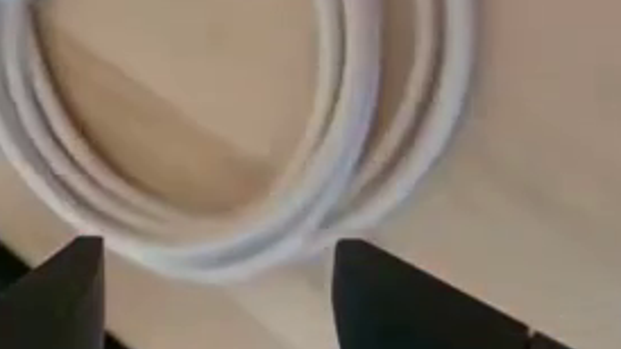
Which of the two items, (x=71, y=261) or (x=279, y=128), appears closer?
(x=71, y=261)

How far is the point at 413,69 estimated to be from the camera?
185 millimetres

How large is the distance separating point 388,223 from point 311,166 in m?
0.025

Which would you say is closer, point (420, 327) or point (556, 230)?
point (420, 327)

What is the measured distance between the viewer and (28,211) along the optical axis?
0.254 metres

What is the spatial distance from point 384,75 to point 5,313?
130 mm

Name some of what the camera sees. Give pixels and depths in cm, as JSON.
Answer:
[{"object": "coil", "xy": [207, 35], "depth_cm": 20.2}]

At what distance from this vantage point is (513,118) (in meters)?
0.183

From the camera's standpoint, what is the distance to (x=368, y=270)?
0.098 meters

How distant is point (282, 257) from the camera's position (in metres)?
0.210

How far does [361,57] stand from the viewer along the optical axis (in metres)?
0.183

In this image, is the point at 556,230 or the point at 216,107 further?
the point at 216,107

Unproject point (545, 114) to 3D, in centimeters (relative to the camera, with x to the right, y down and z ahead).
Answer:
(5.2, -1.4, 18.1)

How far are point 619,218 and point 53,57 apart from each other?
0.528 feet

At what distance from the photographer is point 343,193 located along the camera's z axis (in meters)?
0.201

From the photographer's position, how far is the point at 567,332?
196mm

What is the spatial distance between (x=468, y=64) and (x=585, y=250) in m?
0.051

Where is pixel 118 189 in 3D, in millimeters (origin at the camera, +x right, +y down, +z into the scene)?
(-60, 5, 223)
